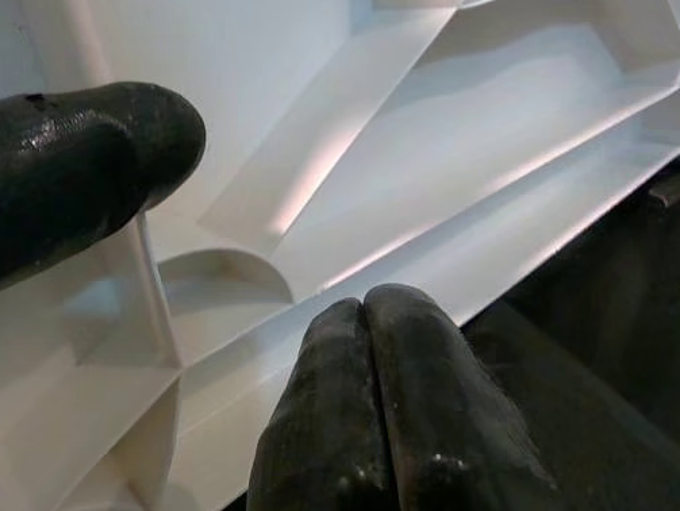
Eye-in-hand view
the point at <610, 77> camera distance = 10.2 in
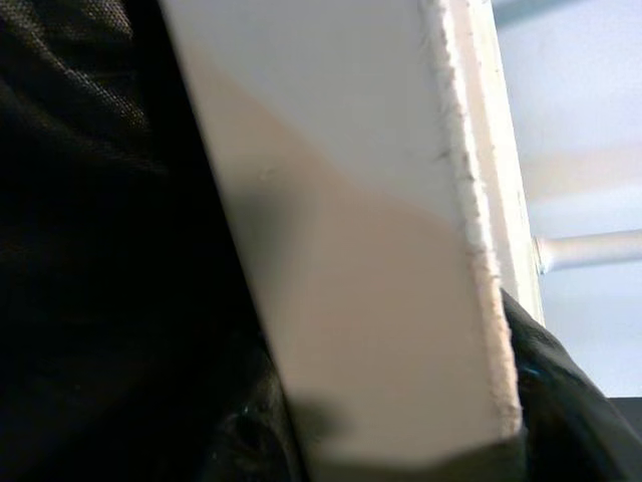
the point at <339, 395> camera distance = 2.6 in
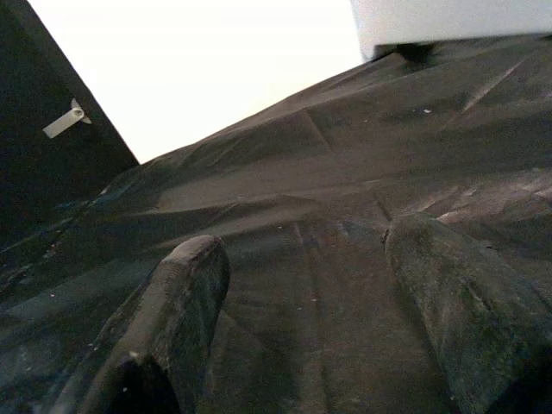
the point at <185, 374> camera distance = 2.7 in
